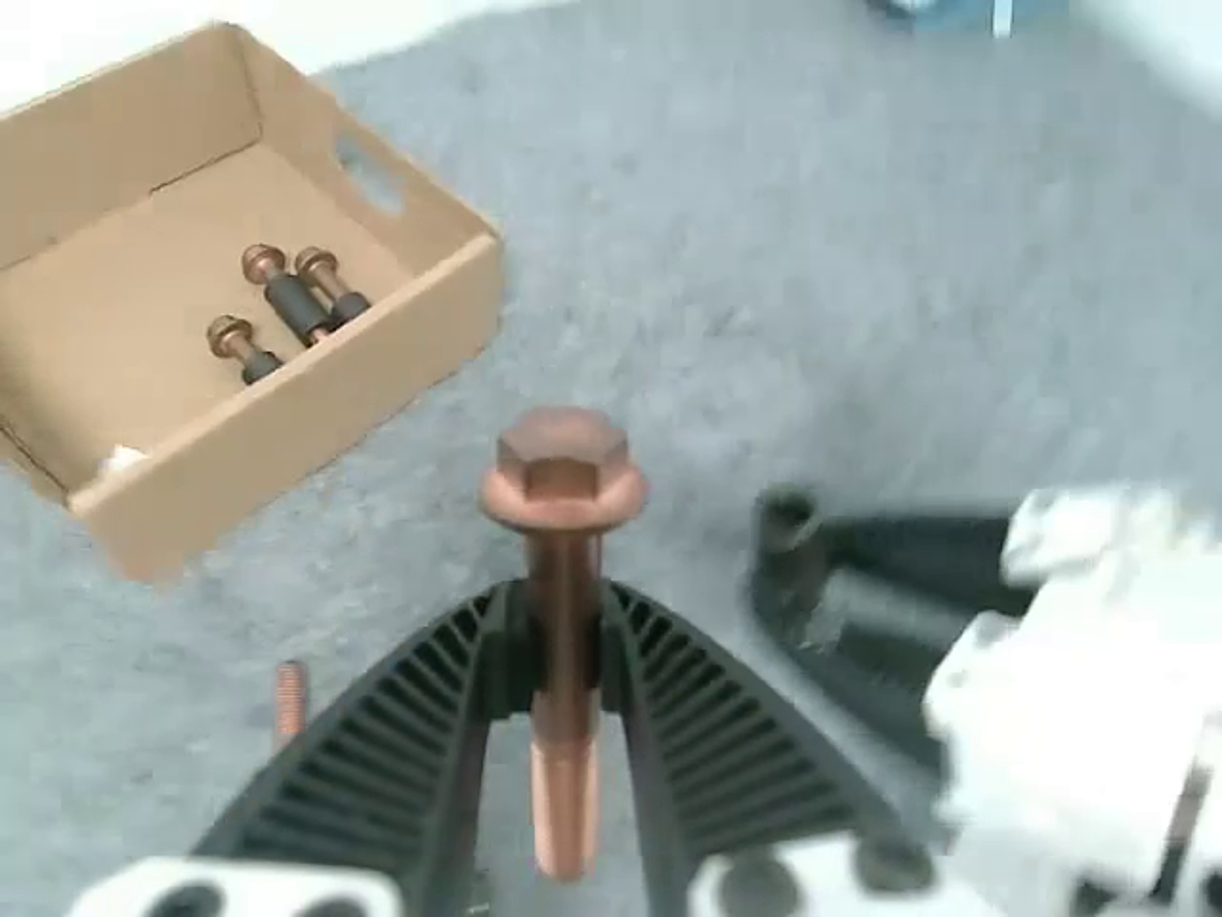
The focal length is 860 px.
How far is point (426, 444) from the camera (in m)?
0.38
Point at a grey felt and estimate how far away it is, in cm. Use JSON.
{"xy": [846, 253], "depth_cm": 47.8}
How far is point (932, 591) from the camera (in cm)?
21.5
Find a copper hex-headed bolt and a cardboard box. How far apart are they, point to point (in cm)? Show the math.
Copper hex-headed bolt: at (566, 482), depth ≈ 10.5 cm
Cardboard box: at (197, 151), depth ≈ 43.7 cm
Gap in the image plane ≈ 25.6 cm
Depth gap = 43.7 - 10.5 = 33.2 cm
Total distance = sqrt(gap in the image plane^2 + depth gap^2) = sqrt(25.6^2 + 33.2^2) = 41.9 cm
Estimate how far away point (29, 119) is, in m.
0.37
